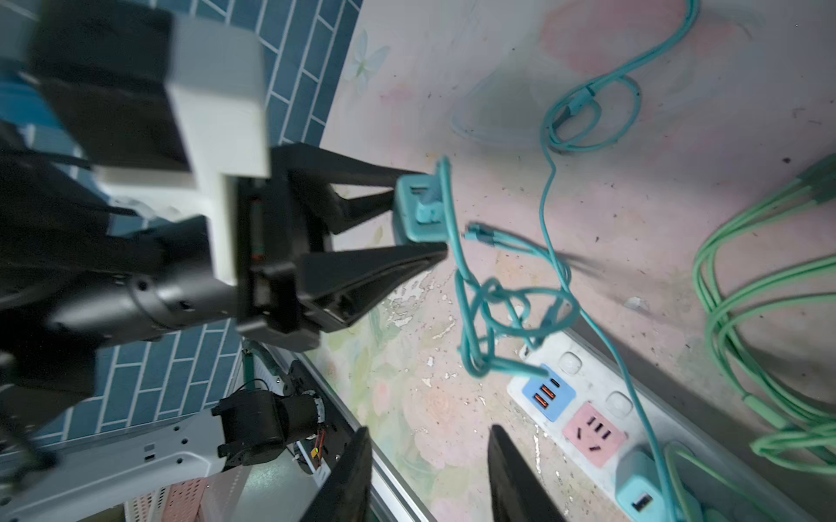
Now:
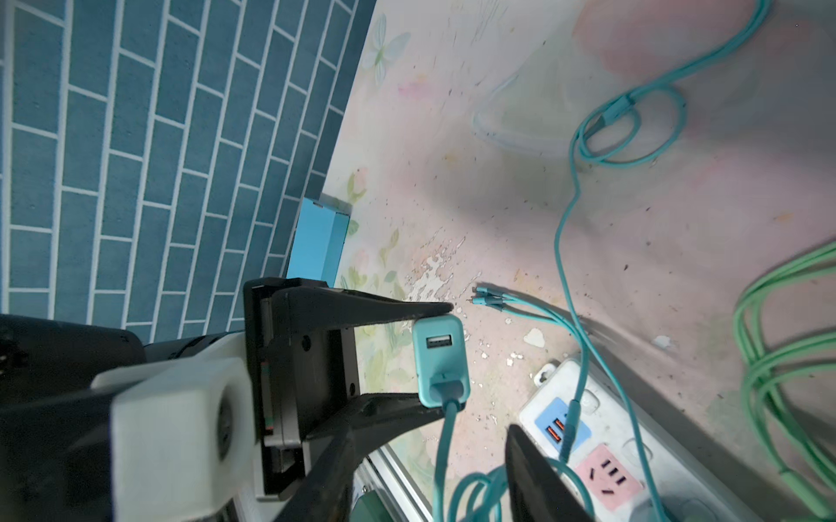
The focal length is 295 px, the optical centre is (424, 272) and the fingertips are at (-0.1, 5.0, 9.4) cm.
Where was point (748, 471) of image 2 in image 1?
[718, 412]
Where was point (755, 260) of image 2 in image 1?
[706, 221]
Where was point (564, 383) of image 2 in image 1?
[548, 349]
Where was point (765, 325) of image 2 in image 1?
[719, 275]
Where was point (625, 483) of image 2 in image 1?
[611, 436]
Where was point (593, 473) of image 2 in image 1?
[580, 432]
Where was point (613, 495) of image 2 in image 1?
[600, 451]
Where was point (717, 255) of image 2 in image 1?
[674, 220]
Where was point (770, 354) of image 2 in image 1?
[725, 301]
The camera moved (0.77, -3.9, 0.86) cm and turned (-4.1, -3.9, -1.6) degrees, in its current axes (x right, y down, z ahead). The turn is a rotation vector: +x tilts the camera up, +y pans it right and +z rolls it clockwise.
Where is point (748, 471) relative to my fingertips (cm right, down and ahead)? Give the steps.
Match in image 1: (718, 412)
Lens distortion: small
Corrected for the turn = (718, 412) rotated by (4.1, 3.9, 1.6) degrees = (746, 405)
Parallax in y = 405 - 471 = -66 px
Pixels from centre = 405 - 272 = 133 px
Depth = (focal length * move down - pixels from centre * move ahead) / parallax = (295 * (-3.9) - 133 * 0.86) / (-66) = (-1150.5 - 114.38) / (-66) = -1264.88 / (-66) = 19.2 cm
Right of the camera: about 21.2 cm
Down from the camera: about 12.2 cm
Offset = (right, down, depth) - fingertips = (21.2, 12.2, 19.2) - (-0.1, 5.0, 9.4) = (21.3, 7.2, 9.8) cm
If I closed now, would that point be between the fingertips? no
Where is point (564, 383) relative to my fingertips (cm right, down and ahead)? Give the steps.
Match in image 1: (548, 349)
Lens distortion: small
Corrected for the turn = (548, 349) rotated by (4.1, 3.9, 1.6) degrees = (568, 333)
Parallax in y = 333 - 383 = -50 px
Pixels from centre = 333 - 272 = 61 px
Depth = (focal length * move down - pixels from centre * move ahead) / parallax = (295 * (-3.9) - 61 * 0.86) / (-50) = (-1150.5 - 52.46) / (-50) = -1202.96 / (-50) = 24.1 cm
Right of the camera: about 11.4 cm
Down from the camera: about 8.4 cm
Offset = (right, down, depth) - fingertips = (11.4, 8.4, 24.1) - (-0.1, 5.0, 9.4) = (11.5, 3.4, 14.7) cm
If I closed now, would that point be between the fingertips? no
